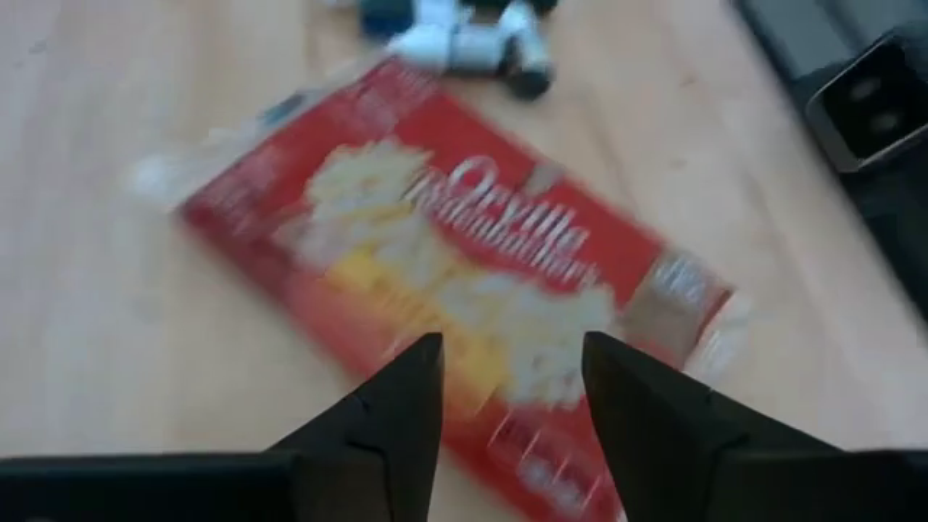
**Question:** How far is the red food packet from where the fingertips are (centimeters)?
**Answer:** 6.0 cm

